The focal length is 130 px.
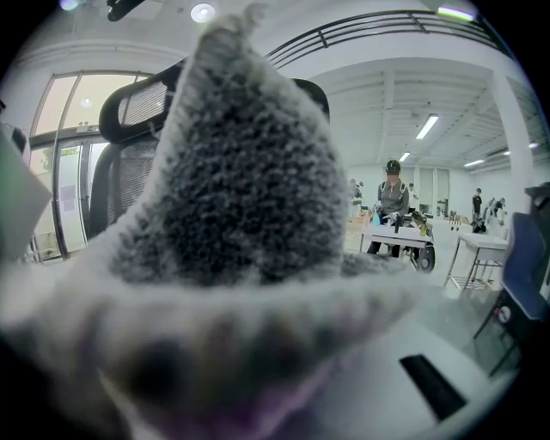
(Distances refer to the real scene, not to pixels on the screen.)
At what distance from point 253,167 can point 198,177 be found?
0.03m

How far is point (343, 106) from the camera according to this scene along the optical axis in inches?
64.79

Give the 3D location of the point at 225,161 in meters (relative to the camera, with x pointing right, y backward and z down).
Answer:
(-0.022, -0.057, -0.028)

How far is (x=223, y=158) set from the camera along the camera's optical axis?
2.24 inches

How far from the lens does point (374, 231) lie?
1.07m

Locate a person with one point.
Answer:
(393,201)

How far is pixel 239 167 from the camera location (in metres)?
0.06

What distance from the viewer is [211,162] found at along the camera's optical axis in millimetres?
56

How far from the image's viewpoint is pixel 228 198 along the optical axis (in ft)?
0.20

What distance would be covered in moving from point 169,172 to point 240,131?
0.04 meters

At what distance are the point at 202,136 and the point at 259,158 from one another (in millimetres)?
31

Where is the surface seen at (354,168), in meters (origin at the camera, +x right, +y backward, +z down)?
(2.928, -3.998, -1.799)

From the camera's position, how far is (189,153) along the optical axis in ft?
0.17

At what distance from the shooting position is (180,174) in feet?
0.18

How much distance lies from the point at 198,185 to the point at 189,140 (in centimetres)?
2.3
